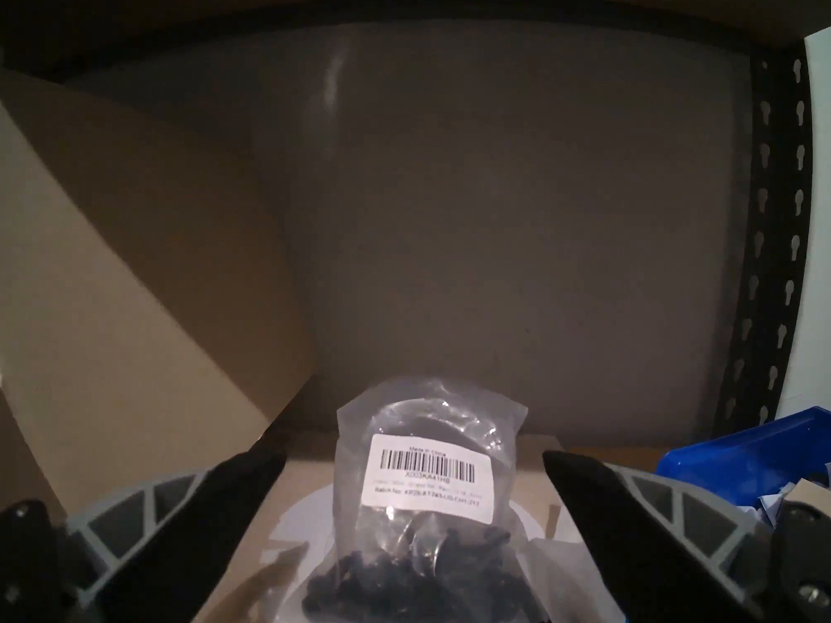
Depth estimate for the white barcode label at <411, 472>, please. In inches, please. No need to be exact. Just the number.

6

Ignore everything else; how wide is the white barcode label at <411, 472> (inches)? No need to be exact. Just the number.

1

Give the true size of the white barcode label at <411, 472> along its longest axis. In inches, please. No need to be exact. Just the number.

2

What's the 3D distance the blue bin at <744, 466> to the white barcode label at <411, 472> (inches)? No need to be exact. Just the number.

9

